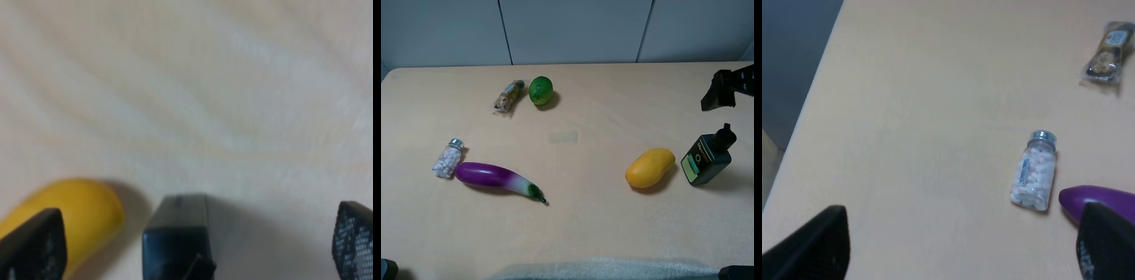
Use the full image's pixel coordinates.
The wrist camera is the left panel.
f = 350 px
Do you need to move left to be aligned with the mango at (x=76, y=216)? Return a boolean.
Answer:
True
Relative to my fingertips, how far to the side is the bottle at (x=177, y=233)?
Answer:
0.8 cm to the left.
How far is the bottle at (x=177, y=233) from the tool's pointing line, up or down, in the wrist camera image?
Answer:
2.5 cm down.
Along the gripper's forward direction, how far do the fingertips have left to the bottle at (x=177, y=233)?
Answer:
Roughly 3.3 cm.
